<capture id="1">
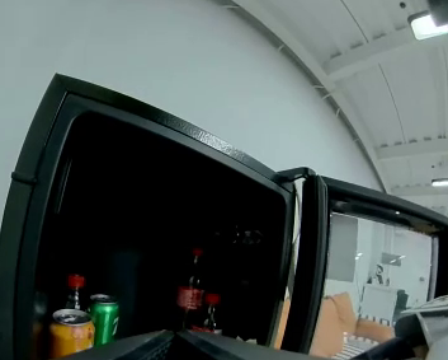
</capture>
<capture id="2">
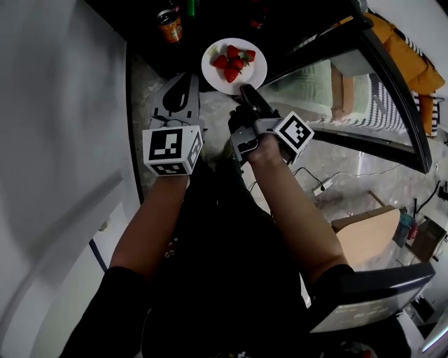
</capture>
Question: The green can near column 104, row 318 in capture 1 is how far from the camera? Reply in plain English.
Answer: I'd estimate 24.9cm.

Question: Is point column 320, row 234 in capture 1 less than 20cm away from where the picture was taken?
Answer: no

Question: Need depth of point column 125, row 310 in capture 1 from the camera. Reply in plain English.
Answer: Estimated at 31.1cm.

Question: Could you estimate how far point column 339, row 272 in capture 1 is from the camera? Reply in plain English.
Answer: Estimated at 29.6cm.

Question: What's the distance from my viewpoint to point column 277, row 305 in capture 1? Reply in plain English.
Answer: 26.5cm.

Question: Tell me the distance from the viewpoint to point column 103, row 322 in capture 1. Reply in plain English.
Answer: Depth: 24.5cm.

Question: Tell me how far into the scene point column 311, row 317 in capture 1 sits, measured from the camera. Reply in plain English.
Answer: Its depth is about 22.2cm.

